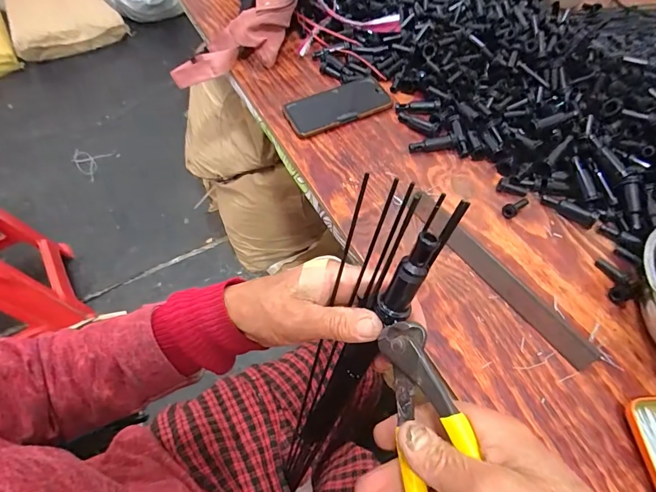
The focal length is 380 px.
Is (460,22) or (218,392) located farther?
(460,22)

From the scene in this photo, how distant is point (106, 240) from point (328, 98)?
1.225 m

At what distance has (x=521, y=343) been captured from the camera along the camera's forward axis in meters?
0.414

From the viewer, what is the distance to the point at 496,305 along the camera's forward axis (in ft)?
1.430

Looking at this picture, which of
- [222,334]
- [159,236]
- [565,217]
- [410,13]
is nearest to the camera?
[222,334]

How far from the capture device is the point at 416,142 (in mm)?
563

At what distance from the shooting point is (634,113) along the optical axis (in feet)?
1.646

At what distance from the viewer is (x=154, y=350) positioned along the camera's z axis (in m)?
0.307

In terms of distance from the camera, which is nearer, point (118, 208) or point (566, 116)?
point (566, 116)

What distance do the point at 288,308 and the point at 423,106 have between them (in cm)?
46.6

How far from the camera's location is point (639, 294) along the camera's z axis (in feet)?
1.412

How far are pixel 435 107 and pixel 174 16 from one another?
2.404 m

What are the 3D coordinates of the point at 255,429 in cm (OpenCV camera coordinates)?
(-9.4, 23.9, 50.0)

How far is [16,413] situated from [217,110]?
2.888ft

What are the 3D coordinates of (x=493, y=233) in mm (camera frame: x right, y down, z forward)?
(212, -16, 491)

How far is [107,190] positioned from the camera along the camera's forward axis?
1632 millimetres

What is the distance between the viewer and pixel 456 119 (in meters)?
0.574

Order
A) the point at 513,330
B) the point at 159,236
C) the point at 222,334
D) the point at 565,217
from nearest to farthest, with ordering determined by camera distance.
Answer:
1. the point at 222,334
2. the point at 513,330
3. the point at 565,217
4. the point at 159,236

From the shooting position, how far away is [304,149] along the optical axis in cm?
57.4

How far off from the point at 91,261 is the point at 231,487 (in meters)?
1.263

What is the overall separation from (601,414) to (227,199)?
3.426 ft

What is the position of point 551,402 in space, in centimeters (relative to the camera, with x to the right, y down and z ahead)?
(22.3, 15.7, 38.3)

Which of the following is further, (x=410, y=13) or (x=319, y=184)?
(x=410, y=13)
